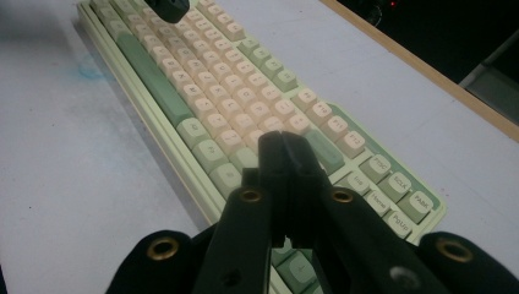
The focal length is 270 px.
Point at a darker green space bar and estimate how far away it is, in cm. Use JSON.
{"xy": [174, 107], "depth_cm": 20.4}
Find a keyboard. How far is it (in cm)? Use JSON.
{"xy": [214, 93], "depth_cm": 22.0}
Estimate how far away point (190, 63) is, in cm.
23.7
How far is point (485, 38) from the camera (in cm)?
129.5
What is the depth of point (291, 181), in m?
0.081
